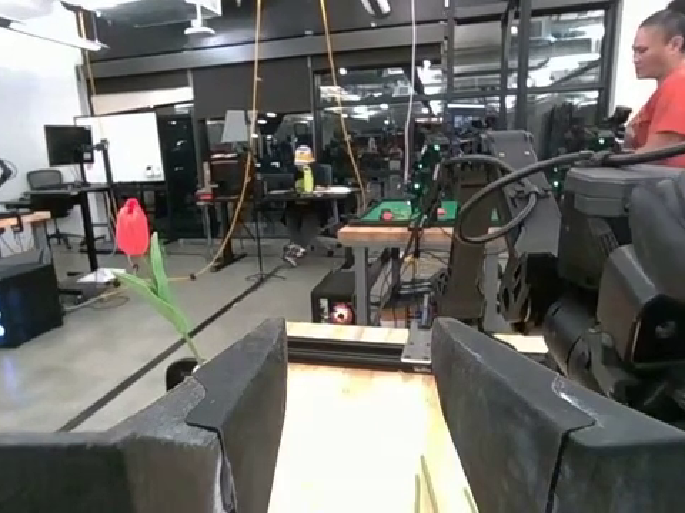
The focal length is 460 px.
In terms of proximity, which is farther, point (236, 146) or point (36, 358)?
point (236, 146)

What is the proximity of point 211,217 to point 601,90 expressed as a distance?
4269mm

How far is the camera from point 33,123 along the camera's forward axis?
463.9 centimetres

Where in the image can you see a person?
(670, 100)

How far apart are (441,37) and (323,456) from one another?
5.13m

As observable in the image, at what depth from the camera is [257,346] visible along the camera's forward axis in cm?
8.8

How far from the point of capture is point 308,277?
4435mm

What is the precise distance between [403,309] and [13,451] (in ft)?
8.93

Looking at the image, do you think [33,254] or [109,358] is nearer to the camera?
[109,358]

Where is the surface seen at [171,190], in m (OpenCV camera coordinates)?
(-1.977, -0.766, 5.232)

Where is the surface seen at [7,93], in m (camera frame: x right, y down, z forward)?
(-3.328, -1.625, 4.377)

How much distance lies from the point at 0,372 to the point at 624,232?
11.004 feet

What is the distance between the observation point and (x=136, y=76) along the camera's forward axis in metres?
5.24

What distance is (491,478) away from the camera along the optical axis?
80 mm

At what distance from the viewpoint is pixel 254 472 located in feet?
0.25

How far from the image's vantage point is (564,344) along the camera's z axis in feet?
1.00

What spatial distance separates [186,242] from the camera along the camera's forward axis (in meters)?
5.54

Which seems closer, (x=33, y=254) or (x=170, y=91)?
(x=33, y=254)
